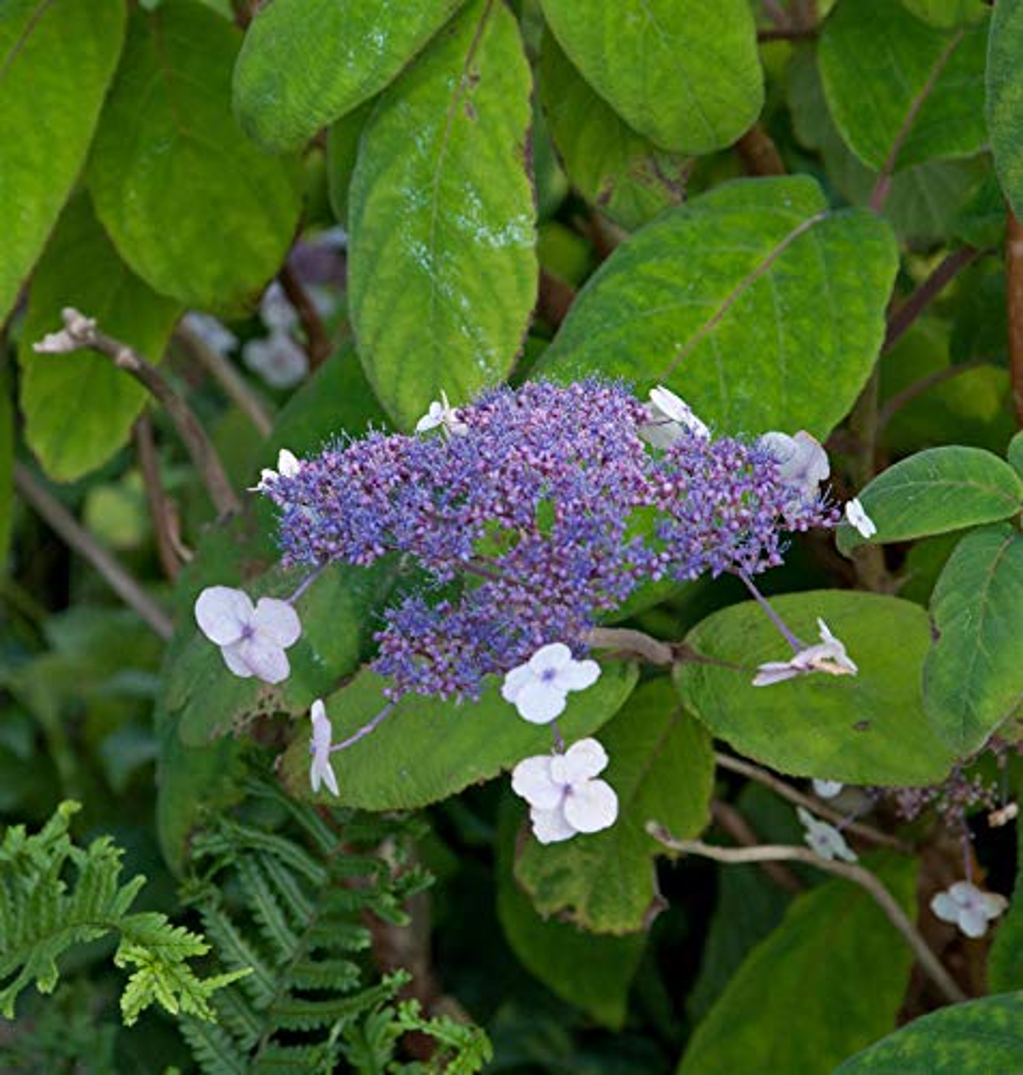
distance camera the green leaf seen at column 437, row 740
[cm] 73.9 centimeters.
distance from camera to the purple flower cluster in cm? 63.5 centimeters.
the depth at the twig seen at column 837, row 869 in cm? 81.1 centimeters.
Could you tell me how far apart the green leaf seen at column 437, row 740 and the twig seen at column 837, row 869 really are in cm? 14.3 centimeters.
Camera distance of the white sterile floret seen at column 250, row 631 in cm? 68.3 centimeters.
